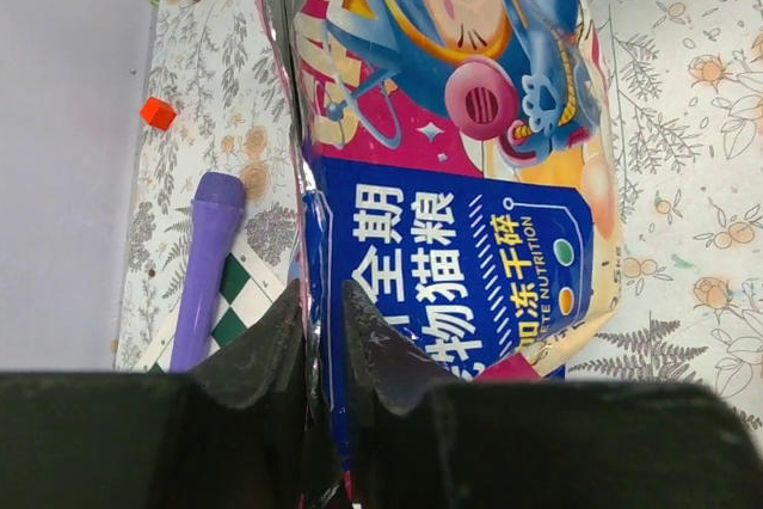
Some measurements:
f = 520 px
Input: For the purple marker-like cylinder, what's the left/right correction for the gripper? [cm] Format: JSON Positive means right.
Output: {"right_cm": -10.2}
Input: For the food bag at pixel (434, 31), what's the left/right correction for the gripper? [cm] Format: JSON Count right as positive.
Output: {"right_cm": 3.9}
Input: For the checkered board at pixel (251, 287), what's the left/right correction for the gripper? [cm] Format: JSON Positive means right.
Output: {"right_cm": -7.5}
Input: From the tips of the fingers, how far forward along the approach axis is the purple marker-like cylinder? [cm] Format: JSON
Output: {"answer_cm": 24.4}
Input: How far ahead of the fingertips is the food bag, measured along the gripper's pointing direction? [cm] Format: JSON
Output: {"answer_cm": 9.4}
